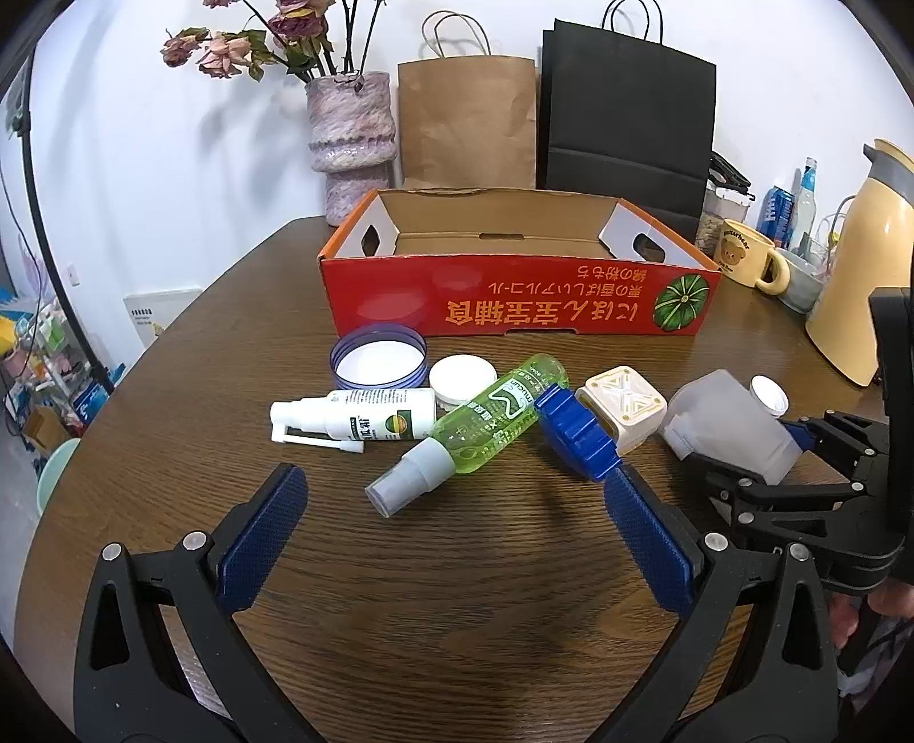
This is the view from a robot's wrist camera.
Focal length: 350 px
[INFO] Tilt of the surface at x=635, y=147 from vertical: 3°
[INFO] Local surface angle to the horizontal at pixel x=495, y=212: 90°
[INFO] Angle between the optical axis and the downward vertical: 48°
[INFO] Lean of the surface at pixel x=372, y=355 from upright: 87°
